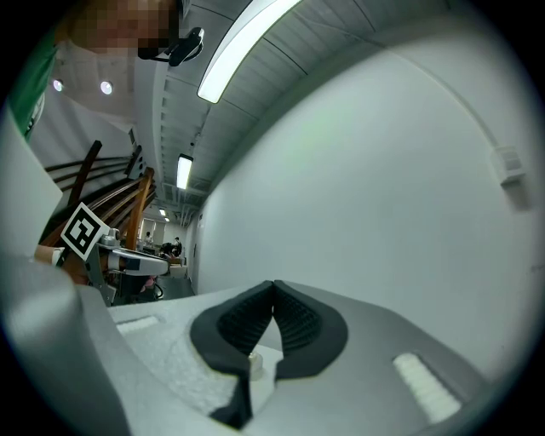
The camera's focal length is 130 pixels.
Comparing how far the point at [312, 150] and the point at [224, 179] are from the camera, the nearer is the point at [312, 150].
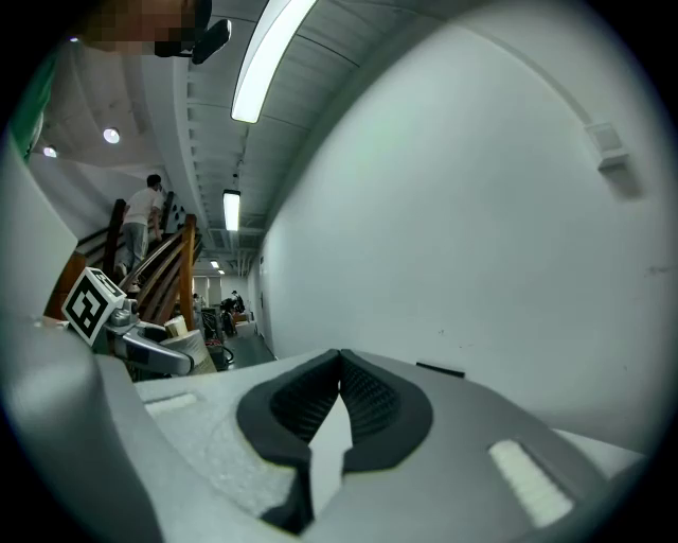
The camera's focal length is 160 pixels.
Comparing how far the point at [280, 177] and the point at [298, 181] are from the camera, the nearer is the point at [298, 181].
